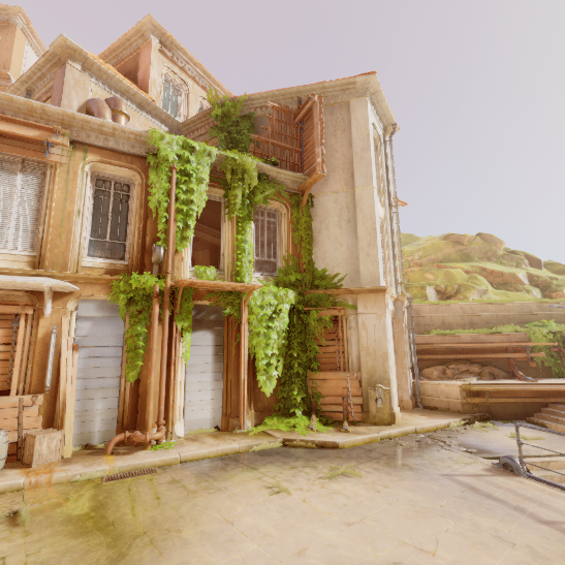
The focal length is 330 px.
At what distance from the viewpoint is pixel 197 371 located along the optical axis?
10.3m

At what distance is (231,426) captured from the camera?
10.2 m

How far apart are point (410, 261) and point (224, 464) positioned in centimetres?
2421

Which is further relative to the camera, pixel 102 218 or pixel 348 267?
pixel 348 267

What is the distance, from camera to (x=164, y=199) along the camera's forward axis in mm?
10026

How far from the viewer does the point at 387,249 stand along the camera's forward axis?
14.2m

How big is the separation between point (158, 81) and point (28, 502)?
16.2 metres

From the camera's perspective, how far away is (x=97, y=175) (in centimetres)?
1005

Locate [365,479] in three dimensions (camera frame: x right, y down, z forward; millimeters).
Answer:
(1690, 4023, 6710)

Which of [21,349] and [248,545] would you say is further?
[21,349]

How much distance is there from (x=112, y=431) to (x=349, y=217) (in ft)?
33.9

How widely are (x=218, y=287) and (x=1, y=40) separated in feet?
64.8

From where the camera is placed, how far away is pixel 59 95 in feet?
37.4

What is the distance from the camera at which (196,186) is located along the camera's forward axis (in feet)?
34.8

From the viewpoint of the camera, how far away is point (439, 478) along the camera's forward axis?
21.9ft

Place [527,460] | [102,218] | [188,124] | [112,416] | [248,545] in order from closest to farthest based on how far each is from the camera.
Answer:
[248,545], [527,460], [112,416], [102,218], [188,124]

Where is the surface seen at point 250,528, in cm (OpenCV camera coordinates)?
(-48, 371, 498)

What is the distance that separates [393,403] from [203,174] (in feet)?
31.9

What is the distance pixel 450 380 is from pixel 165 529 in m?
12.4

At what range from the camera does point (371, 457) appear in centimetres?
808

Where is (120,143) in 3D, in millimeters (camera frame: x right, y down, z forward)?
(-4884, -4207, 10030)

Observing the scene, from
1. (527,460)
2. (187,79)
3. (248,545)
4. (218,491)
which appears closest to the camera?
(248,545)

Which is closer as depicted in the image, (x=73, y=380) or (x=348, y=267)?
(x=73, y=380)
